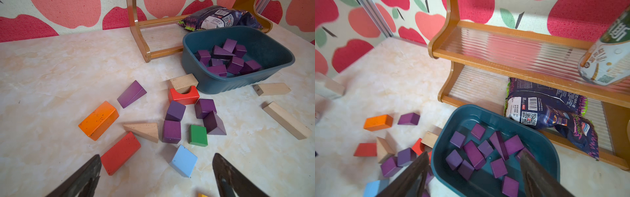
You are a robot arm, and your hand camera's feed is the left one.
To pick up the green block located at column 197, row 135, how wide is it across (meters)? 0.032 metres.
